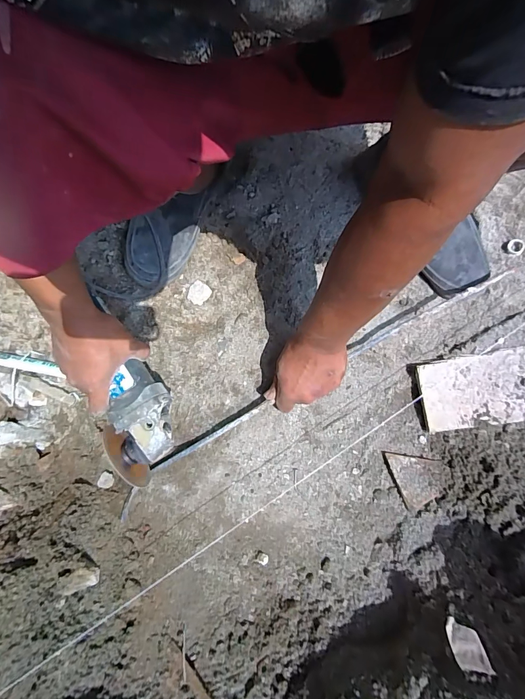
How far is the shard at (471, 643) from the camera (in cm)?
37.0
